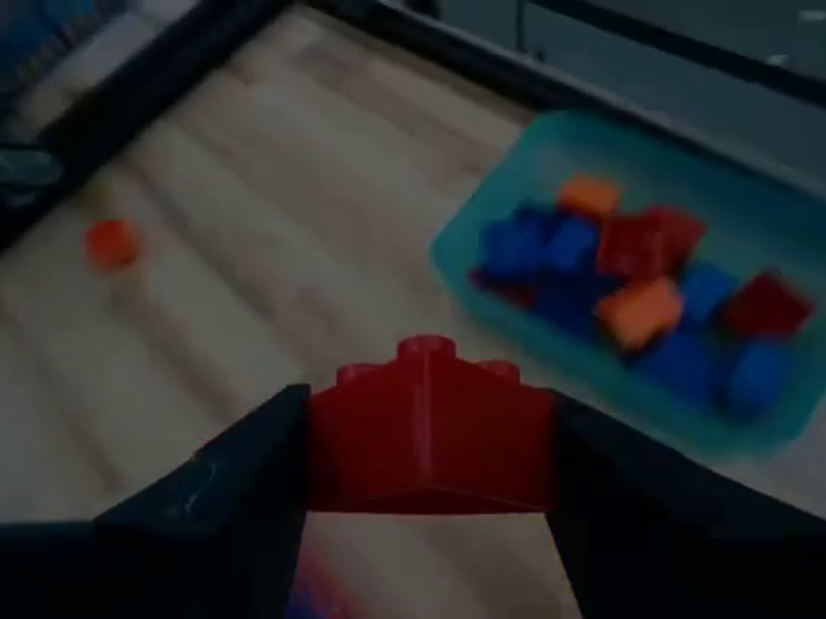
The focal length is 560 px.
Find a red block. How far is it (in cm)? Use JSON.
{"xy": [431, 423], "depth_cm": 7.7}
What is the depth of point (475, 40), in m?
0.445
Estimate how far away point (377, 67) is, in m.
0.481
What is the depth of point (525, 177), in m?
0.335
